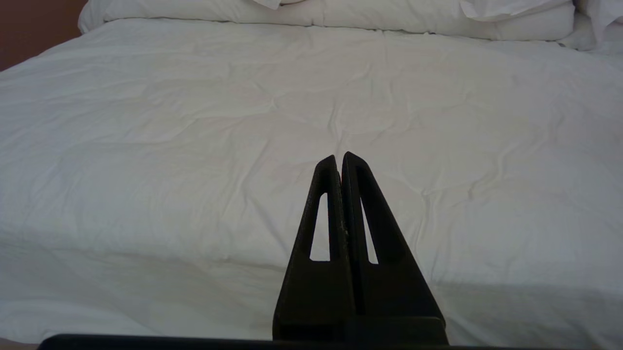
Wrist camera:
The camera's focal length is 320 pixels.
Question: What's the spatial distance between the point at column 382, row 110 and the point at column 434, row 151? I need it in m.
Answer: approximately 0.161 m

Question: From this vantage point, how far off is the point at column 546, row 66? I need it in m.
Answer: approximately 0.940 m

Question: How far away from the viewer does the point at column 382, row 110 sit? I need it in m.
Answer: approximately 0.680 m

Question: So how far is the point at column 408, row 78 from the point at column 5, row 97? I need it in m.
Answer: approximately 0.882 m

Question: Estimate how far from the lens the point at column 42, row 190 is. I need it in m.
Answer: approximately 0.459 m

Question: Distance of the point at column 5, row 97 from the lens? I need it in m.
Answer: approximately 0.615 m

Question: How much distance separates the camera from the point at column 434, row 151? I need it in m.
Answer: approximately 0.575 m

Question: The point at column 408, row 78 is how far from the camera? I need it in m.
Answer: approximately 0.823 m

